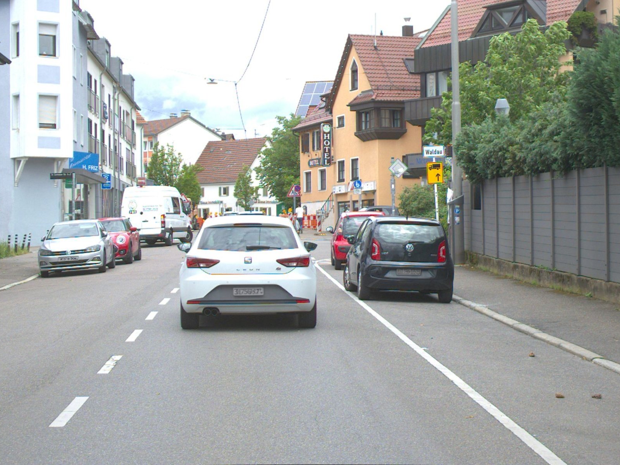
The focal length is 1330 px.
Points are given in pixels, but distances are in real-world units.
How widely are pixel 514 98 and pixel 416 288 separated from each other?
15.7 m

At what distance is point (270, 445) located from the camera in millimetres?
8705

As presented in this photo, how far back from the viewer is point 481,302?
875 inches

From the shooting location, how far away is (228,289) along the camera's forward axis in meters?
15.8

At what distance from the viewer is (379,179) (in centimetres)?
7714

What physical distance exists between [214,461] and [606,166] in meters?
14.5

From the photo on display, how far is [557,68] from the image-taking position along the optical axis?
129 feet

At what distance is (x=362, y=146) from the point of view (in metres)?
79.6

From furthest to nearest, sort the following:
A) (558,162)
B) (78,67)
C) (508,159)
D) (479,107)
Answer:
(78,67), (479,107), (508,159), (558,162)

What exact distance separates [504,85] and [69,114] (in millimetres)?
24640

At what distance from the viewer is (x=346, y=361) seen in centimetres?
1351

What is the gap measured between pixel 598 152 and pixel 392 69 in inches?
2226

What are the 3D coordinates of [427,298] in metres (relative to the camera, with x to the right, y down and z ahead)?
(2.11, 1.17, 23.86)

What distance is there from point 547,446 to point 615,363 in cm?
544

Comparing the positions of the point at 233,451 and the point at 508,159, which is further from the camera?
the point at 508,159

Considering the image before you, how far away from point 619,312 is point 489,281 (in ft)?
27.0

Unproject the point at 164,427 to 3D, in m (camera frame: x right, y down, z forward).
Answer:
(-1.04, 1.38, 9.43)

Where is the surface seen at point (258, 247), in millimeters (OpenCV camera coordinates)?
(-611, 176, 15854)

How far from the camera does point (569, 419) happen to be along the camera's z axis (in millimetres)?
10166

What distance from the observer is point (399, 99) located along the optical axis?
75581 mm

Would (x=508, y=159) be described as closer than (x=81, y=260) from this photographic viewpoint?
Yes

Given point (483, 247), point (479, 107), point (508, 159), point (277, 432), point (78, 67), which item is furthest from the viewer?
point (78, 67)

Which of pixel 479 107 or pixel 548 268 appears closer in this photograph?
pixel 548 268
